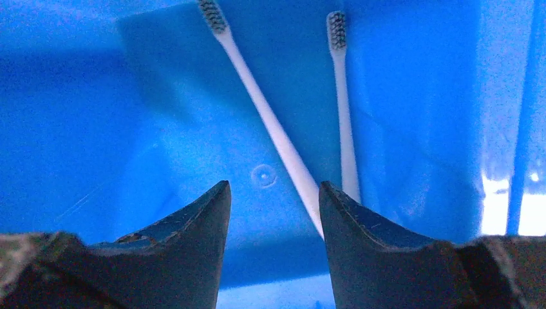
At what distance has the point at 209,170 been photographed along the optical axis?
0.612ft

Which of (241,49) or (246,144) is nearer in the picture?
(241,49)

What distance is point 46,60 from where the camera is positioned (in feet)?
0.389

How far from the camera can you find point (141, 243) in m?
0.069

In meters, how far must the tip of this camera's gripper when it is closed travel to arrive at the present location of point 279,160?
0.037

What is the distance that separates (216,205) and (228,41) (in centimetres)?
9.7

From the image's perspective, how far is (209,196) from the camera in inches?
4.62

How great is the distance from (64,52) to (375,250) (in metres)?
0.153

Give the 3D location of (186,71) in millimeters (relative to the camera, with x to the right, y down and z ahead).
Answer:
(-53, -50, 164)

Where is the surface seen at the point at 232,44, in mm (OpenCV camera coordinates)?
(-24, -64, 157)

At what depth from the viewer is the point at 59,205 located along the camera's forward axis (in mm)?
121

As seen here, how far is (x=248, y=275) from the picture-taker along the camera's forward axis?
0.218 m

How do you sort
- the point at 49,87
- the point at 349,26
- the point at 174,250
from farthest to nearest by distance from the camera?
the point at 349,26
the point at 49,87
the point at 174,250

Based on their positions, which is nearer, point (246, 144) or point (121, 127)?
point (121, 127)

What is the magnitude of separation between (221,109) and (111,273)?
0.443ft

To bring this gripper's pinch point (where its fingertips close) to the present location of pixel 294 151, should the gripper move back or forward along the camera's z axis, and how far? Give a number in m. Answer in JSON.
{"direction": "forward", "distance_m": 0.030}

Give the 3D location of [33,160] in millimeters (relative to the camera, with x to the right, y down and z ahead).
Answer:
(-99, 2, 112)

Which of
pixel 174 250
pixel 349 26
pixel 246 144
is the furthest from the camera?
pixel 246 144

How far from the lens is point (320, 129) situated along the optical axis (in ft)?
0.571

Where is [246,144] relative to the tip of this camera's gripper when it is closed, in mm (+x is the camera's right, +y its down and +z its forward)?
(-18, -24, 31)

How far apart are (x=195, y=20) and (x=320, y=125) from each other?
3.72 inches

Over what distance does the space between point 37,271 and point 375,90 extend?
0.557ft

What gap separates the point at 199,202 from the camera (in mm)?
111

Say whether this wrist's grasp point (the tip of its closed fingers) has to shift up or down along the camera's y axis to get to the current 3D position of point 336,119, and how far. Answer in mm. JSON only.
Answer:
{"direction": "up", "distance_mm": 40}

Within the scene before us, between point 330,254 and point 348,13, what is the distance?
0.410 ft

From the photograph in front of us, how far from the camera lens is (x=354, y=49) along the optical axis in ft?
0.516
